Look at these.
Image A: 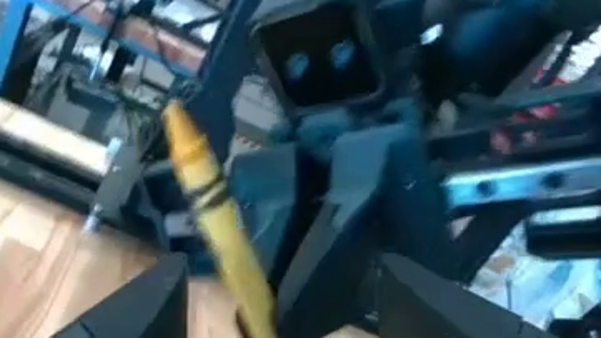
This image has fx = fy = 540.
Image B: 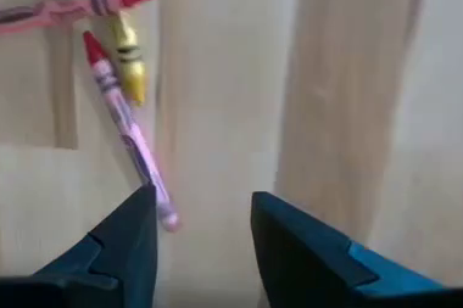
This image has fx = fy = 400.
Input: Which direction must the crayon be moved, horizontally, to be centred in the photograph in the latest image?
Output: right
